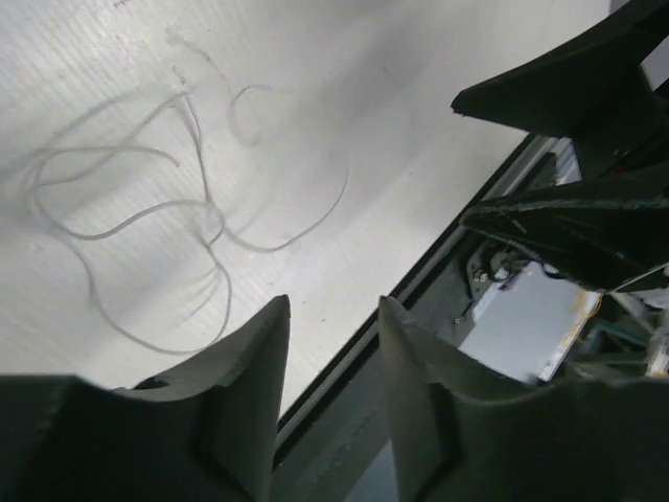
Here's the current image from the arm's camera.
the point at (441, 442) z distance from camera ... 59 mm
proximity winner the point at (287, 134) vs the point at (71, 209) ... the point at (71, 209)
lens-to-point at (392, 154) distance ... 303 mm
the point at (260, 300) camera depth ... 263 mm
the point at (52, 157) depth value ... 163 mm
the point at (600, 184) depth from viewpoint ... 167 mm
